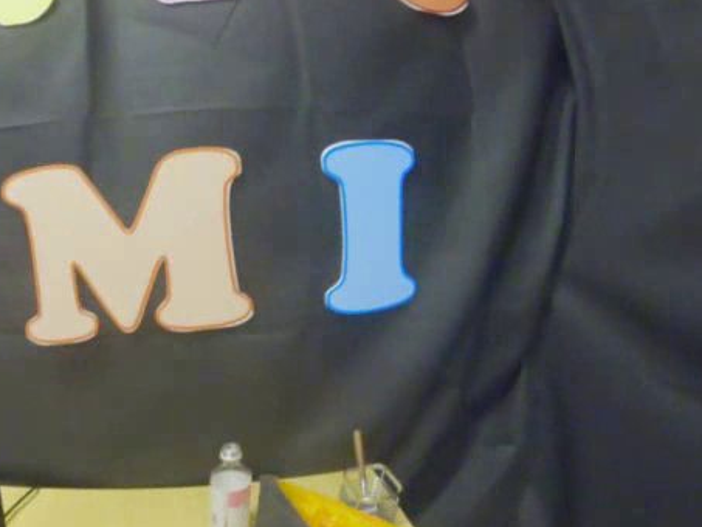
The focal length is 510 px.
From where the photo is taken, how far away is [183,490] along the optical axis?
784 millimetres

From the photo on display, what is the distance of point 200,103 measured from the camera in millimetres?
709

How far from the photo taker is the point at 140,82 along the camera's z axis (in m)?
0.67

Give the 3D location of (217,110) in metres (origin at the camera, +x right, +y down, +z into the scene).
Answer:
(-0.189, -0.268, 0.720)

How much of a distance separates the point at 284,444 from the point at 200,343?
27.4 cm

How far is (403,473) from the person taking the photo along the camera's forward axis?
0.95 m

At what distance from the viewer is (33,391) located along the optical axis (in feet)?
2.18

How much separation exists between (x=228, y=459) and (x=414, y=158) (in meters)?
0.62

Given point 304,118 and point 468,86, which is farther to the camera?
point 468,86

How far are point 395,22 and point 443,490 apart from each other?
3.449 feet

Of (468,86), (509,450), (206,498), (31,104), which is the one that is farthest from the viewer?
(509,450)

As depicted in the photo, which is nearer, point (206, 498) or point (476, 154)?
point (206, 498)

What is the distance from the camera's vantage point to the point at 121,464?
0.74 m

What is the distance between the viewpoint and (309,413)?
0.85 m

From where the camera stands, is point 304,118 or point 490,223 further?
point 490,223

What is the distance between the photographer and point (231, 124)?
0.73 metres

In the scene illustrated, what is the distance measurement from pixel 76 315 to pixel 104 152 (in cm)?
29.4

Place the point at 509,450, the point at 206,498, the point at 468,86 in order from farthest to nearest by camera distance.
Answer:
the point at 509,450 > the point at 468,86 > the point at 206,498

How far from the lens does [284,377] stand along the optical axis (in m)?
0.82

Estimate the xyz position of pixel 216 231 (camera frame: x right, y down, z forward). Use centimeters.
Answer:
(-20.5, -5.6, 74.2)

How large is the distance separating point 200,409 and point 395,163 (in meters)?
0.57

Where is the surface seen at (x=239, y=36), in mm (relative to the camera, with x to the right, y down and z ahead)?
(-143, -414, 719)

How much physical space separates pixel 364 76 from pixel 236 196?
32.7 cm
